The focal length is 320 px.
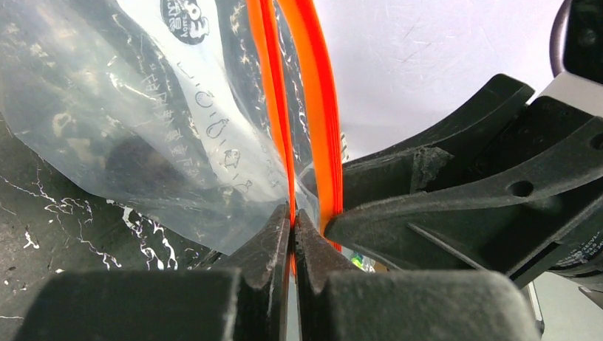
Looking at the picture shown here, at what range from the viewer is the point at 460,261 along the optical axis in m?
0.148

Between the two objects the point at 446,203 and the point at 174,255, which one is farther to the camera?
the point at 174,255

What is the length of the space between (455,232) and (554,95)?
0.287 feet

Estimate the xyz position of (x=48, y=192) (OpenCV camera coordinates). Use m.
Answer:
(-0.207, 0.018, 0.254)

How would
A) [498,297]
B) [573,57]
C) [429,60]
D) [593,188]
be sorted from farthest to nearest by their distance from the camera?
[429,60] > [573,57] > [593,188] > [498,297]

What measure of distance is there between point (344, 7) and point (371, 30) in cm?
7.4

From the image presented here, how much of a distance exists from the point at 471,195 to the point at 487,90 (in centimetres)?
7.4

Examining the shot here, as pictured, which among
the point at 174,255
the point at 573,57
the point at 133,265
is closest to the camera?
the point at 573,57

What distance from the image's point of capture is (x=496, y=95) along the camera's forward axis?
16.7cm

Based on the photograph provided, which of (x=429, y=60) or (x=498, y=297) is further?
(x=429, y=60)

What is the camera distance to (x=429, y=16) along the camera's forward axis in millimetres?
607

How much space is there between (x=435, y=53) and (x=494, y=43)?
100mm

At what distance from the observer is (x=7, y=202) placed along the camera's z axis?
0.759ft

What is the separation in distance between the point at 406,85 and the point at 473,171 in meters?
0.550

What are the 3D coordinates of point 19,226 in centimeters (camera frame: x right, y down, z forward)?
(-21.5, 4.3, 23.7)

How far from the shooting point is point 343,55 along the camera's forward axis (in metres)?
0.706

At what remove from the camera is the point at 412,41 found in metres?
0.637

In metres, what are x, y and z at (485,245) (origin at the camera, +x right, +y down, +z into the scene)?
(0.084, 0.034, 0.147)

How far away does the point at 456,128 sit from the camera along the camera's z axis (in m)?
0.168

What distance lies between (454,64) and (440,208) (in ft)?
1.934

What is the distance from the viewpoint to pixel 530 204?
0.448ft

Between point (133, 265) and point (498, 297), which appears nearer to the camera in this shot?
point (498, 297)

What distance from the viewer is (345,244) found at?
0.469 ft
